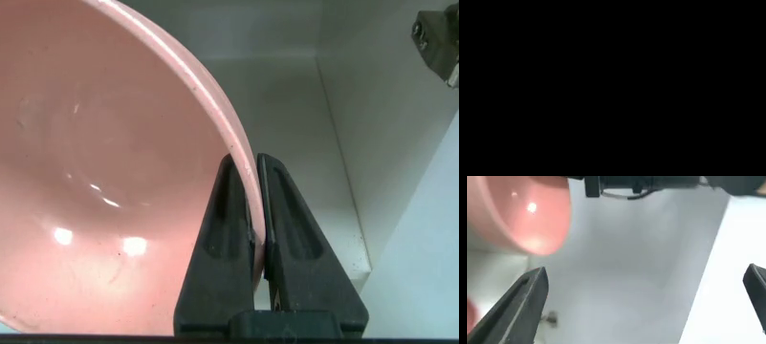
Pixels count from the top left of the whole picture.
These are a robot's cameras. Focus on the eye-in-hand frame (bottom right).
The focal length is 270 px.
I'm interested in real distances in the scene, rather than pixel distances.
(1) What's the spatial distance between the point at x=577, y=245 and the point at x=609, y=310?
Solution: 0.205 m
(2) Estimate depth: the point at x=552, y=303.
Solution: 0.677 m
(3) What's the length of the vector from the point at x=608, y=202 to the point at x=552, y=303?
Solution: 0.299 m
